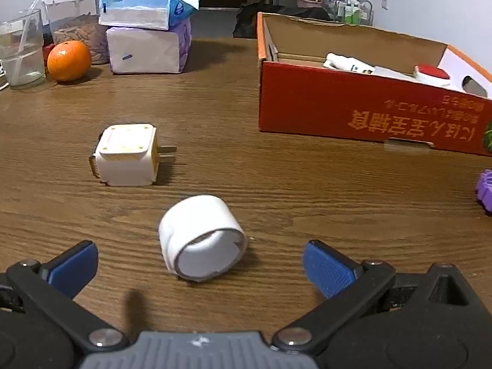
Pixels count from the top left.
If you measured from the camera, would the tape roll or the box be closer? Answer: The tape roll is closest.
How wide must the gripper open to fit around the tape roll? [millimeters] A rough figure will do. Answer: About 43 millimetres, judging by the image.
